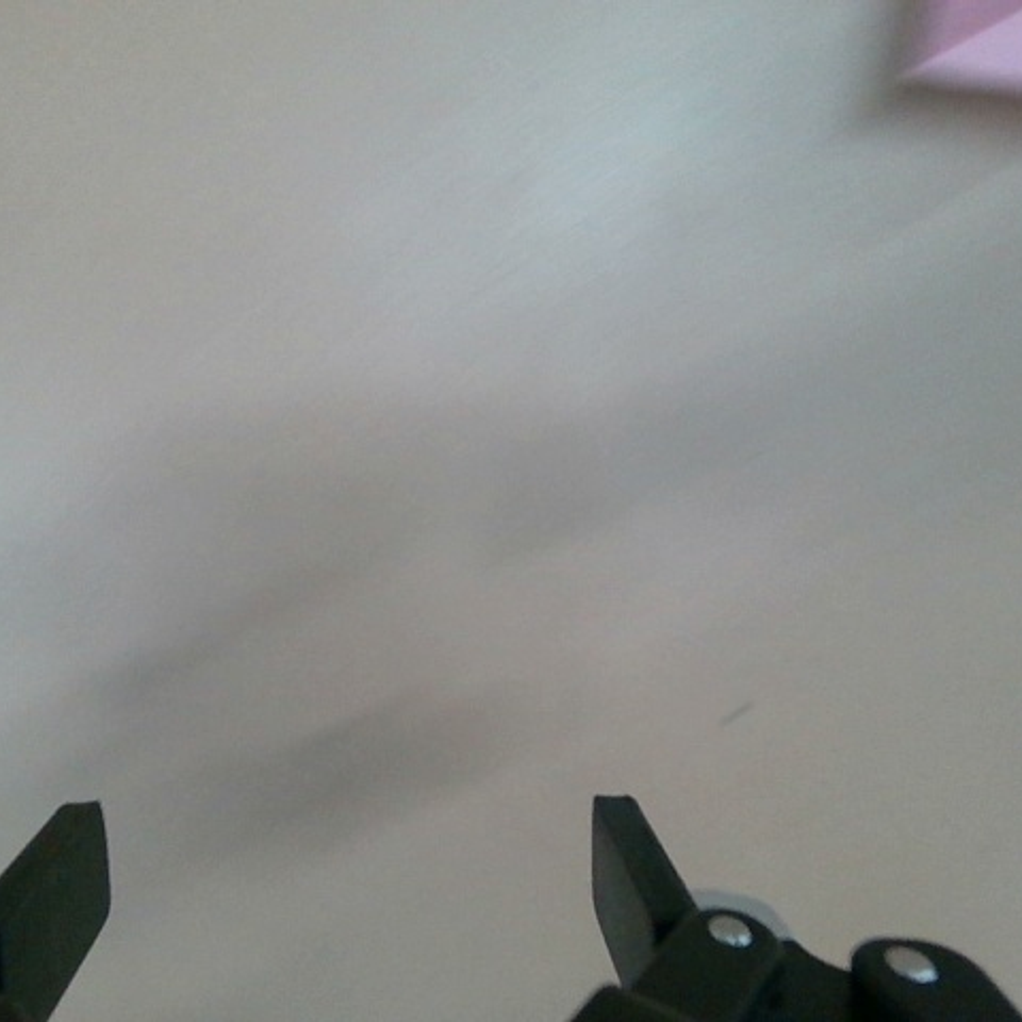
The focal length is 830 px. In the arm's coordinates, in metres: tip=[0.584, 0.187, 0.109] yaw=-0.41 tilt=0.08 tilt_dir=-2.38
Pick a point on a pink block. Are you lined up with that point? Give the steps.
Pink block: at (976, 43)
Spot straight below the gripper: (380, 628)
Offset right in the picture ≈ 0.177 m
Offset up in the picture ≈ 0.178 m
Picture right, in the arm's axes = (cos(yaw), sin(yaw)) = (cos(-0.41), sin(-0.41)) = (0.917, -0.399)
Picture up, in the arm's axes = (-sin(yaw), cos(yaw)) = (0.399, 0.917)
Move = offset right × picture right + offset up × picture up = 0.177 × (0.917, -0.399) + 0.178 × (0.399, 0.917) = (0.233, 0.093) m
Target = tip + move = (0.584, 0.187) + (0.233, 0.093) = (0.817, 0.280) m
Distance to move = √(0.233² + 0.093²) = 0.251 m
Lined up (within 0.02 m)? 0.251 ≥ 0.02, so no
